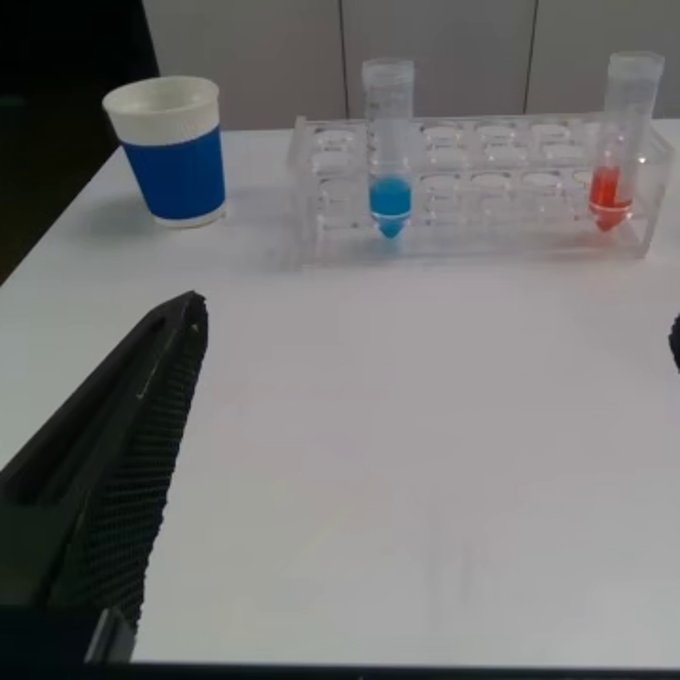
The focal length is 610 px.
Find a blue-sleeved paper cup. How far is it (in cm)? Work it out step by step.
Location: (186, 178)
Edge pixels: (159, 79), (168, 224)
Span in pixels = √((168 - 159)² + (224 - 79)²) = 145 px
Actual span ≈ 10.8 cm
Depth = focal length × actual span / span in pixels = 610 × 10.8 / 145 = 45.4 cm
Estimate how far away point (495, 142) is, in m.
0.403
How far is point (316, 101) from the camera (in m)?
1.323
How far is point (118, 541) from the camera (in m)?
0.080
